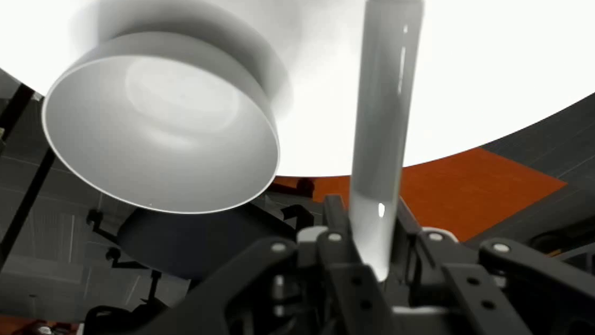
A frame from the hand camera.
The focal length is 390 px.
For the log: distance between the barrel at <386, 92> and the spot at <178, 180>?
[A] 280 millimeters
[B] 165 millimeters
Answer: [A]
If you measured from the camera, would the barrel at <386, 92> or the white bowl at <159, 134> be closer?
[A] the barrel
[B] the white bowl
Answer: [A]
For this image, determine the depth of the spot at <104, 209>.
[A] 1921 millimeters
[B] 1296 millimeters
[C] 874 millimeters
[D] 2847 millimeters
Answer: [A]
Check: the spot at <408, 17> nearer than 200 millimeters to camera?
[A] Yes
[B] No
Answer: [A]
